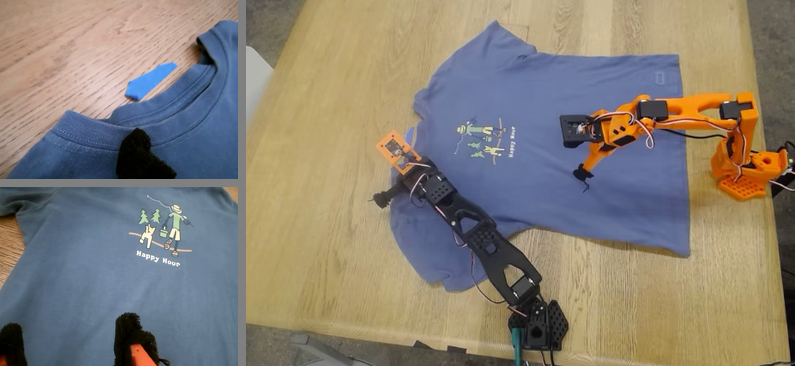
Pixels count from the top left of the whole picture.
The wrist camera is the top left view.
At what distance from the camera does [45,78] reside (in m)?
0.120

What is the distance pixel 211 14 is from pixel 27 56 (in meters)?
0.262

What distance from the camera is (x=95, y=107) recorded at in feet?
0.376

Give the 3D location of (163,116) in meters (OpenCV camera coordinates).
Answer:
(0.035, 0.023, 0.105)

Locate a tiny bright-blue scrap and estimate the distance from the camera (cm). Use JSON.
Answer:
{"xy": [150, 80], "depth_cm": 13.3}

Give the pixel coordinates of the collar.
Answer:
(93,132)

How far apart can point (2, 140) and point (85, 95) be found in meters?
0.068

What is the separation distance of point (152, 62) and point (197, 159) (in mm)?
97

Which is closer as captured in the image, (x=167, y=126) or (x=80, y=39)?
(x=167, y=126)

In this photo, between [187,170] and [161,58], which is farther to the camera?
[161,58]

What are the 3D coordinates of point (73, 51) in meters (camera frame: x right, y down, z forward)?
(-0.050, -0.039, 0.138)

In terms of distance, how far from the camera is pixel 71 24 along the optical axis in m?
0.155

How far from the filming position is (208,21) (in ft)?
0.635

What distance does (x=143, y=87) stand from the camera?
0.128 m

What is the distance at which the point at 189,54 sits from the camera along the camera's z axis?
0.515ft

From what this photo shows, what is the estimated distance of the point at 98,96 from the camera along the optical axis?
0.119 m

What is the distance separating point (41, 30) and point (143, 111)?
14.2cm

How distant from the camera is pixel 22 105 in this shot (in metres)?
0.107
